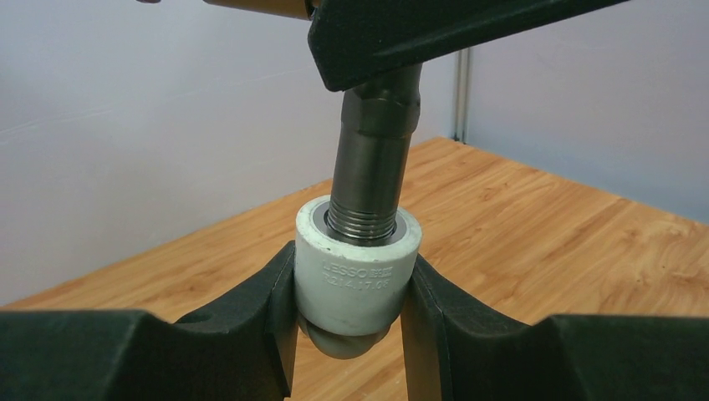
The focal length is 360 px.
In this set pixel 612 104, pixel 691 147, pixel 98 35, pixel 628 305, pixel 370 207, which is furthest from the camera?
pixel 612 104

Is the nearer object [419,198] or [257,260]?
[257,260]

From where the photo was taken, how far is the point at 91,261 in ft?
1.884

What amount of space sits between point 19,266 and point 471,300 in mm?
682

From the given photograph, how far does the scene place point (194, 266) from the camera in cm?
57.2

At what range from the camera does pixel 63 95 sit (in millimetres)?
478

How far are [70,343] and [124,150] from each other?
2.028 feet

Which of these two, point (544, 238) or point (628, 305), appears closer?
point (628, 305)

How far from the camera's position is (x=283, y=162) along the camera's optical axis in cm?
71.2

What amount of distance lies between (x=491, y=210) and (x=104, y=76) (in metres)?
0.632

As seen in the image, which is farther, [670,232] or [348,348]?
[670,232]

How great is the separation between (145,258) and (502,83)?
0.816 metres

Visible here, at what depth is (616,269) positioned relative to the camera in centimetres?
49.1

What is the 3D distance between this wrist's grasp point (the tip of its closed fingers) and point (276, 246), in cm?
47.3

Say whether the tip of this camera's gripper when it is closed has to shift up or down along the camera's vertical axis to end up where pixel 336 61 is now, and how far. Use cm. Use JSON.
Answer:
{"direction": "up", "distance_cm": 4.8}

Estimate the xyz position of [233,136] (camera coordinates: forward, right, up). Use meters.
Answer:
(0.635, -0.224, 0.119)

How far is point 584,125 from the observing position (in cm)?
72.1

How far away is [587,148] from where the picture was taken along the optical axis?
732 mm

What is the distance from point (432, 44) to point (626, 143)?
2.554 ft

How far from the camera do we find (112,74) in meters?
0.499

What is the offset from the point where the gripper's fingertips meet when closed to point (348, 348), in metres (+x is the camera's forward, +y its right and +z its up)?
(-0.039, -0.003, -0.026)

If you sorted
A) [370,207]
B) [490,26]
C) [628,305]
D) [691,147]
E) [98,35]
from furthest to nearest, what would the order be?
1. [691,147]
2. [98,35]
3. [628,305]
4. [370,207]
5. [490,26]

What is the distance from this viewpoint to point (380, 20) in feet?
0.229

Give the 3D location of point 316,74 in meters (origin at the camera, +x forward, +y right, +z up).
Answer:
(0.681, -0.084, 0.245)

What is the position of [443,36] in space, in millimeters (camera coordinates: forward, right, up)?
(68, 16, 32)

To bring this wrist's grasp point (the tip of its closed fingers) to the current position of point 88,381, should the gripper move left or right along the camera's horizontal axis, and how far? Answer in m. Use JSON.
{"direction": "left", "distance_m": 0.024}

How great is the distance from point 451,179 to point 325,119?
0.285m
